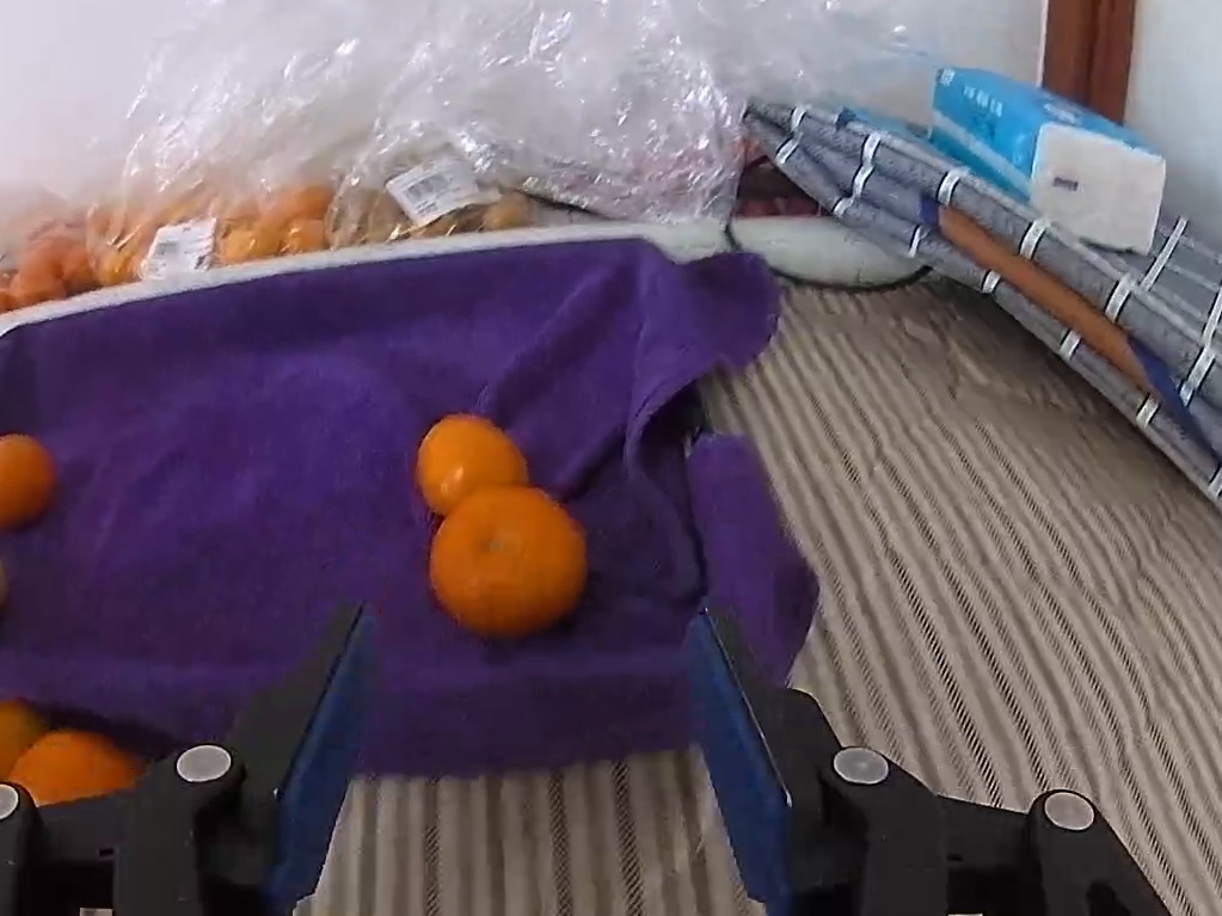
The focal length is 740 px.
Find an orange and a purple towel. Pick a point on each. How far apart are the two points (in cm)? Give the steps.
Orange: pixel (507, 558), depth ≈ 18.1 cm
Purple towel: pixel (228, 434), depth ≈ 27.9 cm
Offset across the image ≈ 12.0 cm
Depth offset = 27.9 - 18.1 = 9.8 cm
Distance = √(offset across the image² + depth offset²) = √(12.0² + 9.8²) = 15.5 cm
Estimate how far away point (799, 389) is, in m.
0.275
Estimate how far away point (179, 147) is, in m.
0.402
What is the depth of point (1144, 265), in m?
0.275
